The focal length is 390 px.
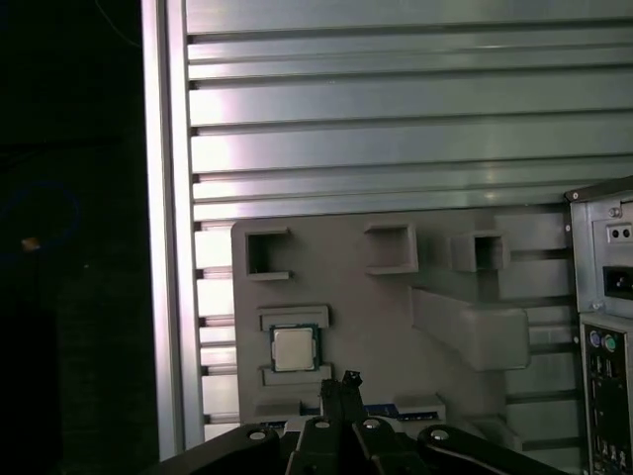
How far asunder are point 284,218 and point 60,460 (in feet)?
4.215

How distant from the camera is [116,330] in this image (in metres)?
1.164

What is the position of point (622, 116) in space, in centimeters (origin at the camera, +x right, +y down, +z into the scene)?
(26.7, -11.0, 33.6)

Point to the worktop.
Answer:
(396, 148)

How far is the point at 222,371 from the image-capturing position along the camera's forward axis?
32.6cm

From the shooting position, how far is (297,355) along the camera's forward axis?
12.01 inches

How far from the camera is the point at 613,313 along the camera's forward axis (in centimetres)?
30.2

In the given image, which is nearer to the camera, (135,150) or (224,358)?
(224,358)

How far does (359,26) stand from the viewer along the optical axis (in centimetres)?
33.5

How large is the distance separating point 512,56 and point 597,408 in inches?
11.71

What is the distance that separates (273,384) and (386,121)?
0.775 ft

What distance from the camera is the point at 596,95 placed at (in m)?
0.336

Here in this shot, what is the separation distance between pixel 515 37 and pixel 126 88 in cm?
116.8

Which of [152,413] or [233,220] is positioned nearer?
[233,220]

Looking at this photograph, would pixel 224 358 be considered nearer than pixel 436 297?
No

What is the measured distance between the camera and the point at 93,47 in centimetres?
118.6

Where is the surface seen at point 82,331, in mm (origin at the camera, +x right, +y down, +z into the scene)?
(-696, 264, 1162)

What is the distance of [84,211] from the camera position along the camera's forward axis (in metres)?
1.176

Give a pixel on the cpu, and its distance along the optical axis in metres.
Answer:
[295, 348], 0.305 metres
